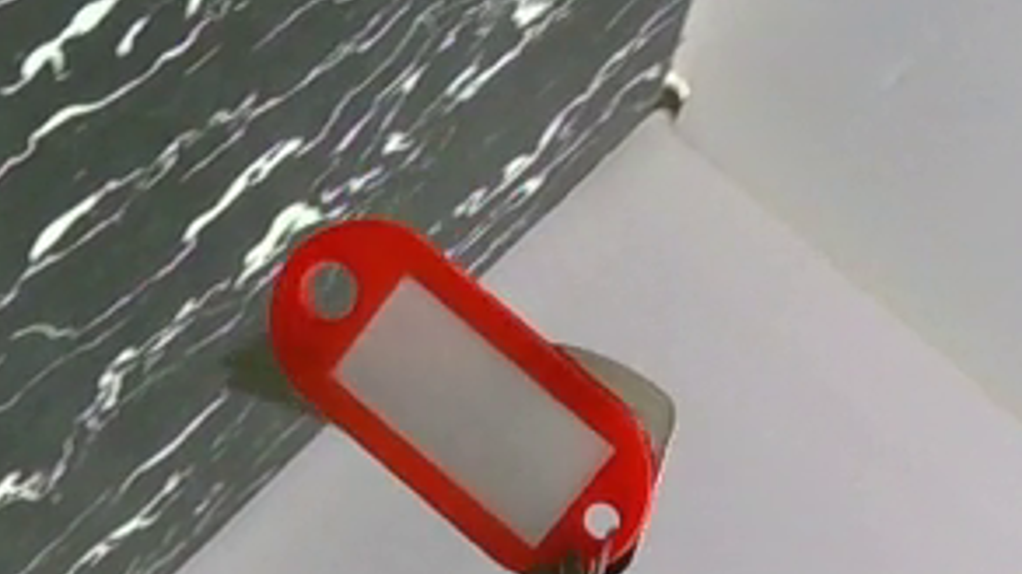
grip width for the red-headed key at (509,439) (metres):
0.022
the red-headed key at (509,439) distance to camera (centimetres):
14.8
